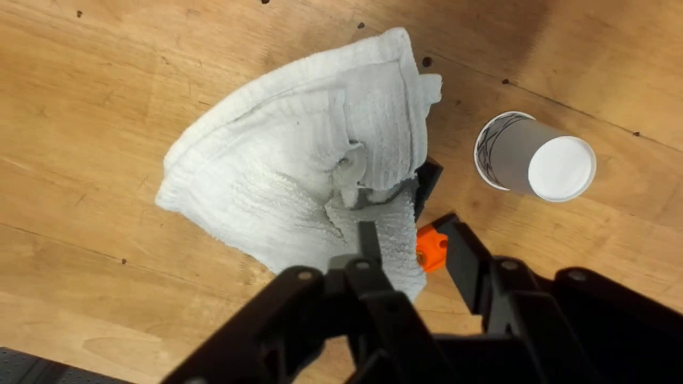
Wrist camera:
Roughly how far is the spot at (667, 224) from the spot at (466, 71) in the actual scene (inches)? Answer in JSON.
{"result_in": 10.7}
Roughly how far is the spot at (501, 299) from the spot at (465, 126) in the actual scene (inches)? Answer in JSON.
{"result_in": 11.9}
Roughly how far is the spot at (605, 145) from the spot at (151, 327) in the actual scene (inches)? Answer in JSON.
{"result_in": 20.4}
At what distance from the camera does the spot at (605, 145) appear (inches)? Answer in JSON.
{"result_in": 15.4}
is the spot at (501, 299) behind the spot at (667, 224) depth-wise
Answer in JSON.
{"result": false}
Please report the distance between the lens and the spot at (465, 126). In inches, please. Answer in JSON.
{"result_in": 15.1}
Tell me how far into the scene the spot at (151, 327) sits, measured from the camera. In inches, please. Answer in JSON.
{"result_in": 17.3}
